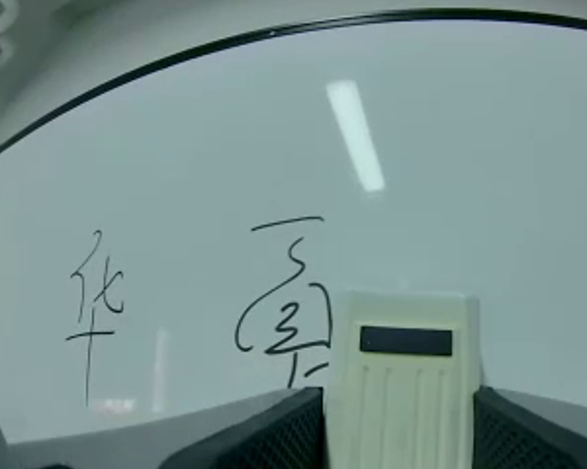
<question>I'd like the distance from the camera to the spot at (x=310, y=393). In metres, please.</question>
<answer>roughly 0.092 metres</answer>
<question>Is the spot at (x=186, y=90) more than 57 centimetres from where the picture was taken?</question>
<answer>no</answer>
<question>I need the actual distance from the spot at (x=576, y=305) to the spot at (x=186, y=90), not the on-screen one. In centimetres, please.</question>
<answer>roughly 29.3 centimetres</answer>
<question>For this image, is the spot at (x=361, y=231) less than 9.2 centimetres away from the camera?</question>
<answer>no</answer>
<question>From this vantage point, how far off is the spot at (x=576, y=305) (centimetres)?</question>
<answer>roughly 8.2 centimetres</answer>
